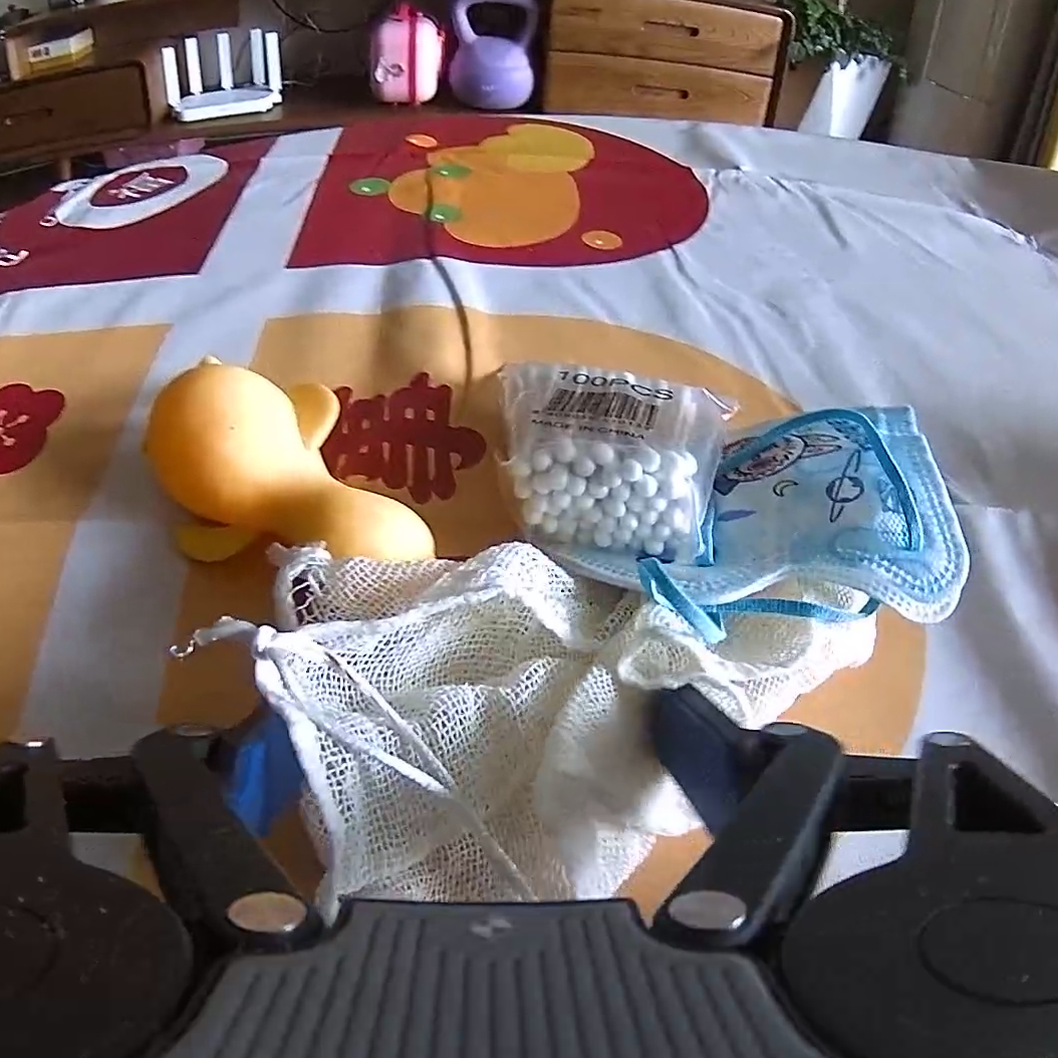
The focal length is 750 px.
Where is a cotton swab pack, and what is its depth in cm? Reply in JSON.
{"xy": [612, 466], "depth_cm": 17.4}
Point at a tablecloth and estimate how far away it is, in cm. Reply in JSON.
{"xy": [949, 315], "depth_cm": 31.7}
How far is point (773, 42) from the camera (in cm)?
129.1
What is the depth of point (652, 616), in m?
0.143
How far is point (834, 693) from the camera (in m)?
0.173
